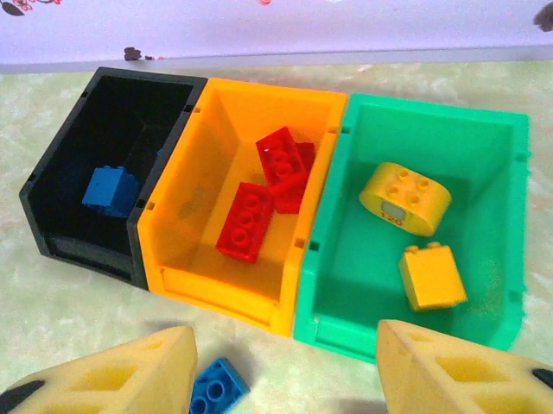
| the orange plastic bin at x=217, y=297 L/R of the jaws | left |
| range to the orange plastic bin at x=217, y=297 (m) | 0.250 |
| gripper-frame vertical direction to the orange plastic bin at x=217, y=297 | down |
